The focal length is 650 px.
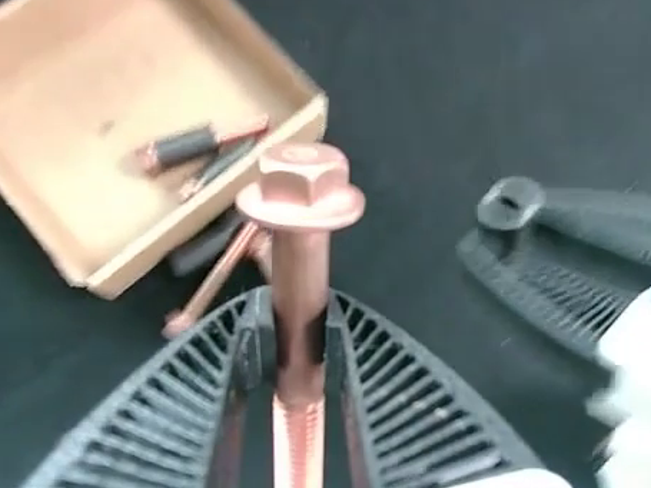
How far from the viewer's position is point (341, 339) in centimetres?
11.6

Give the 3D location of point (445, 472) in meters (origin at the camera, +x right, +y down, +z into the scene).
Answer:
(0.015, 0.029, 0.084)

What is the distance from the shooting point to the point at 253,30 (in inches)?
14.81

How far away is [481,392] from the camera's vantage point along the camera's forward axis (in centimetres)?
35.7

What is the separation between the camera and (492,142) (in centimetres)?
40.3

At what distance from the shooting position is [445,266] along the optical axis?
1.239 feet

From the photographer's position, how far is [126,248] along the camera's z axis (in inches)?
14.31

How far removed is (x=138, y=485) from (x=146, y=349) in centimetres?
28.9

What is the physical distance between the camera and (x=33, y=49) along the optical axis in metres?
0.397

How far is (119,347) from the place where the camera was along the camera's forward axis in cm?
36.3

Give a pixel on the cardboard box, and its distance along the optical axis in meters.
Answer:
(6,85), 0.396 meters

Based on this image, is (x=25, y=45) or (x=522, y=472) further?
(x=25, y=45)

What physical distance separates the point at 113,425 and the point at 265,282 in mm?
276

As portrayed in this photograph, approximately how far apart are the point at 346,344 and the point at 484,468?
1.37 inches

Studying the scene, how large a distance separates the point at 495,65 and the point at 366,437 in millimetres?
374

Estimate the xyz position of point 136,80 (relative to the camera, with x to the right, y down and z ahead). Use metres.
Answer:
(-0.115, -0.099, 0.397)

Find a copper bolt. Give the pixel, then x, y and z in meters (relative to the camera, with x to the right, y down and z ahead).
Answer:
[299,244], at (-0.005, 0.000, 0.117)

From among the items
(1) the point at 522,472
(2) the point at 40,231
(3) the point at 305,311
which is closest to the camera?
(1) the point at 522,472
